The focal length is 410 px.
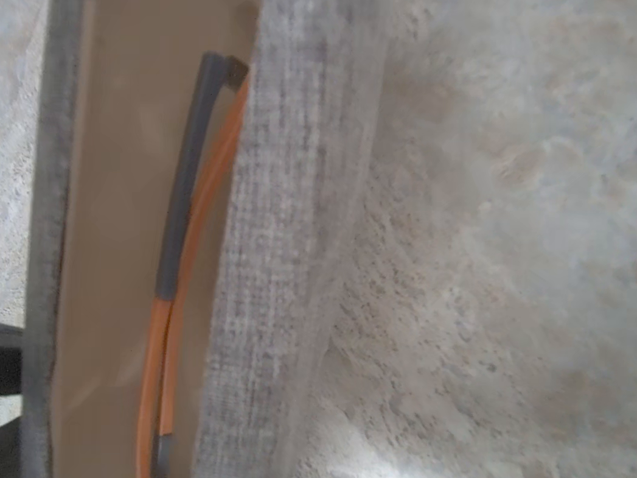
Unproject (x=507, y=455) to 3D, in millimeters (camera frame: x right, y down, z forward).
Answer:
(51, 54, 105)

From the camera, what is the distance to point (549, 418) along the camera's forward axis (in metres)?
0.103

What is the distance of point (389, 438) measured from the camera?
11.7cm

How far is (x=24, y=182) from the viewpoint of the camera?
0.624 ft

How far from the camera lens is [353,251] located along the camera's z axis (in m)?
0.125

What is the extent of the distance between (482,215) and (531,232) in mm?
12

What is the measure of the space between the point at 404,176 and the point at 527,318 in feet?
0.157

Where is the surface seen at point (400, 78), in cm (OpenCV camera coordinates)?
(2.2, -4.0, 12.1)

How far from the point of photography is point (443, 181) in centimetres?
11.6

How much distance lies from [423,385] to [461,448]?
19 millimetres

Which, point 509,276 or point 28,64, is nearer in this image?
point 509,276

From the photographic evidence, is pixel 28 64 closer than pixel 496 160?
No

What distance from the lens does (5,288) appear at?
19.6 cm

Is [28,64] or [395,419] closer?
[395,419]

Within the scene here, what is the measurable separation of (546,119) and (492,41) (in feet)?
0.076

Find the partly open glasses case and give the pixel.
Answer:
(286, 235)

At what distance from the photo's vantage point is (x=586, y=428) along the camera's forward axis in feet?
0.326

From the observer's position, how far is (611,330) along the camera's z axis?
99 mm
